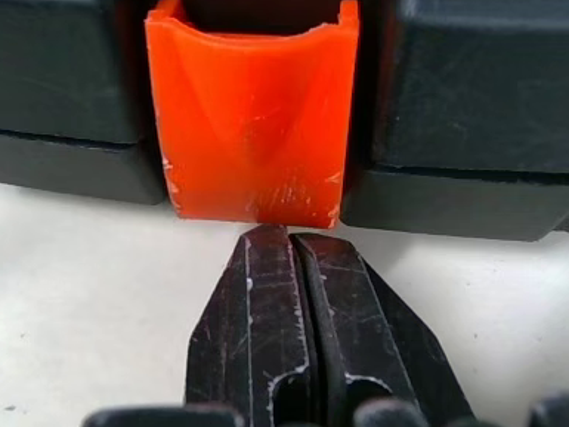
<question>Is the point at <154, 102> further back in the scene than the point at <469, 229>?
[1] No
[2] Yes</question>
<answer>1</answer>
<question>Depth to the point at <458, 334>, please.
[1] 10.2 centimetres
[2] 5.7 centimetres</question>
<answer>1</answer>
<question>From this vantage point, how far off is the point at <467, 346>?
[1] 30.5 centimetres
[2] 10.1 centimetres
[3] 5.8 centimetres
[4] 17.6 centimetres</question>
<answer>2</answer>
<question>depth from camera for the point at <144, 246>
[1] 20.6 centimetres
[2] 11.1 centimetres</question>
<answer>2</answer>
